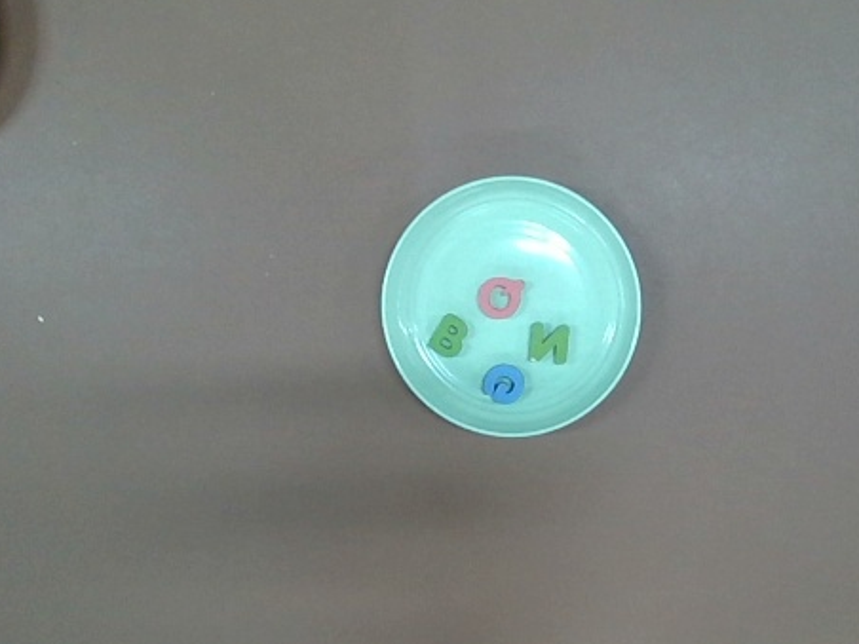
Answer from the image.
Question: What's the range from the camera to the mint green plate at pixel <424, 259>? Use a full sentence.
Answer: From the lens, the mint green plate at pixel <424, 259> is about 0.570 m away.

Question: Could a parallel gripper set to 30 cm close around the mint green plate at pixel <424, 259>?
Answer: yes

